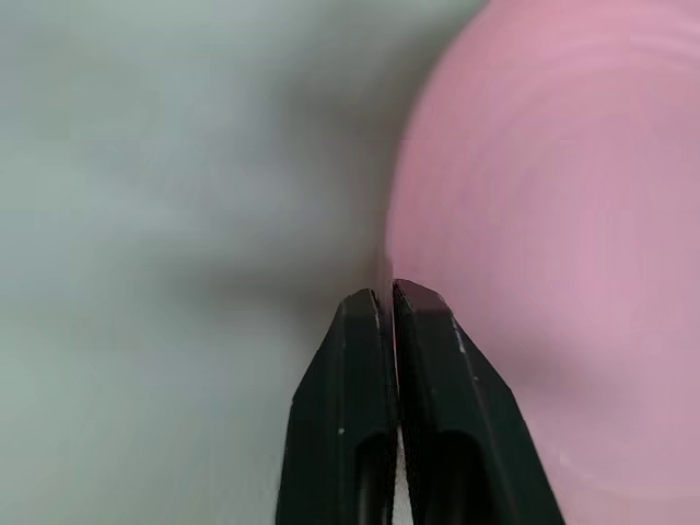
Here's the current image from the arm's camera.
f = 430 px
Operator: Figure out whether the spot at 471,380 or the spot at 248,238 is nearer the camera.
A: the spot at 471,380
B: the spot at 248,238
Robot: A
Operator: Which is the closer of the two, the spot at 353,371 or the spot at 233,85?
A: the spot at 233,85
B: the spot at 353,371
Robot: B
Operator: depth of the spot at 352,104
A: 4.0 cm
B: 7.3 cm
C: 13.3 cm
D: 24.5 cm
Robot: C
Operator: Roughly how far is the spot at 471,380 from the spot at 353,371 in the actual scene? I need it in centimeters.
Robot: 1.8 cm
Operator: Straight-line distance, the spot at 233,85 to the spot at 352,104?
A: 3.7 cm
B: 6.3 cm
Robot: A
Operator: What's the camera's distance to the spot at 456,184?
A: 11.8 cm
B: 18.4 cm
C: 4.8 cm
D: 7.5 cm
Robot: A
